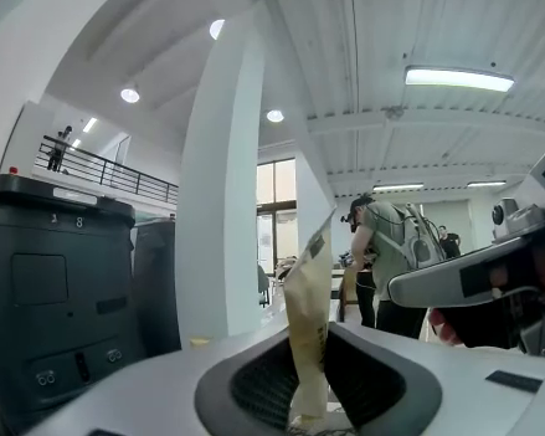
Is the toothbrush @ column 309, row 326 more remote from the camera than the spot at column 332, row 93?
no
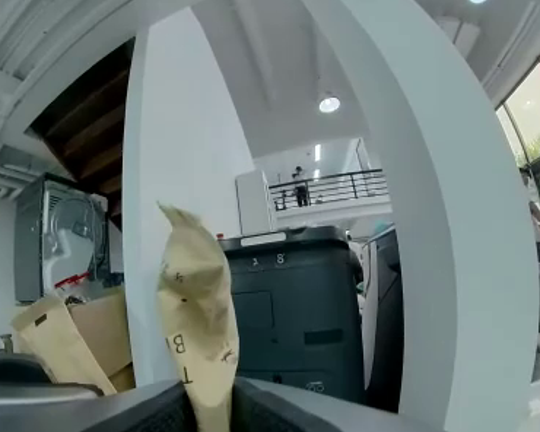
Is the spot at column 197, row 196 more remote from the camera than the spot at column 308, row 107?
no
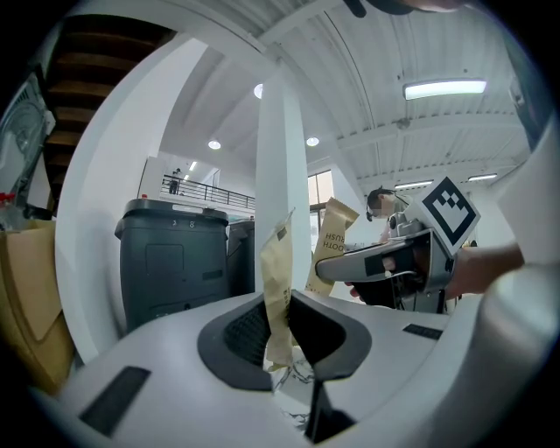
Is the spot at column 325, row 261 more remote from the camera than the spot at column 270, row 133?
no
